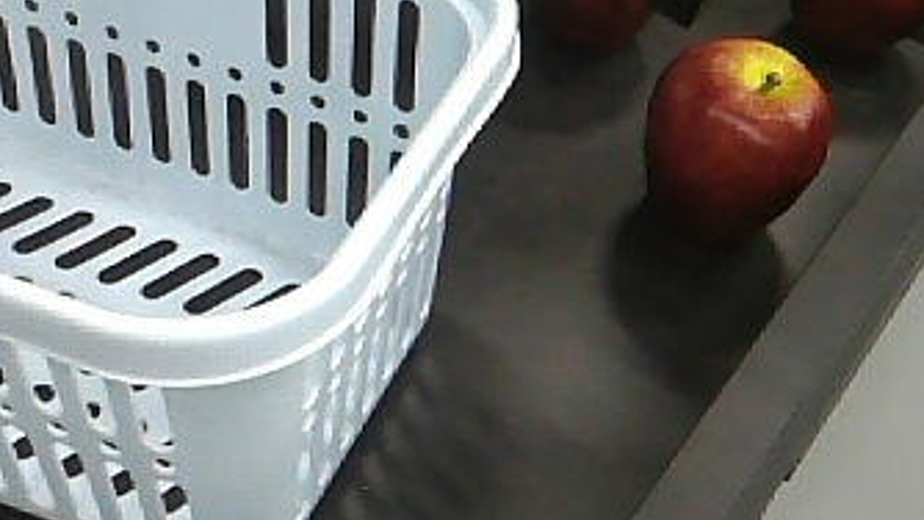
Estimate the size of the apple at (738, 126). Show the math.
True size ≈ 8.1 cm
Edges: (660, 205), (801, 64)
Size in pixels = √((801 - 660)² + (205 - 64)²) = 199 px
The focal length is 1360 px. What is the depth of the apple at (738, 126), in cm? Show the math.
Depth = focal length · true size / size in pixels = 1360 · 8.1 / 199 = 55.4 cm
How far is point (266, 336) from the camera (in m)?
0.33
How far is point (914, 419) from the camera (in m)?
1.46
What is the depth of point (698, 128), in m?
0.54
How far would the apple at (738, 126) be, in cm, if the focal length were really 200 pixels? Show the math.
Depth = focal length · true size / size in pixels = 200 · 8.1 / 199 = 8.1 cm
